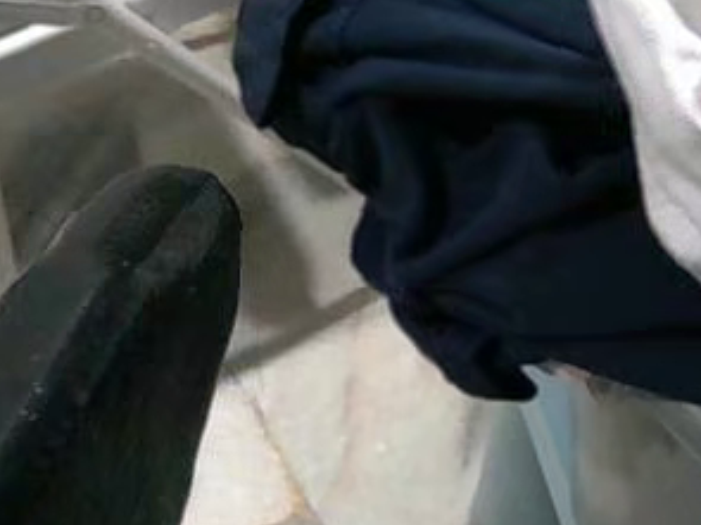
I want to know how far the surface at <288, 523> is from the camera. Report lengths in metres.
0.890 m
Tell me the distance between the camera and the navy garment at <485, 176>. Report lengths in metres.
0.256 m
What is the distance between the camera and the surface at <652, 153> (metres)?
0.199 m
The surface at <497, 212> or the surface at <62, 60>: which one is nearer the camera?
The surface at <497, 212>
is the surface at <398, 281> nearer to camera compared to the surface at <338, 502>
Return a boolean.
True
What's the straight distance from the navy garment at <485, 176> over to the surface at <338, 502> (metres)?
0.682 m
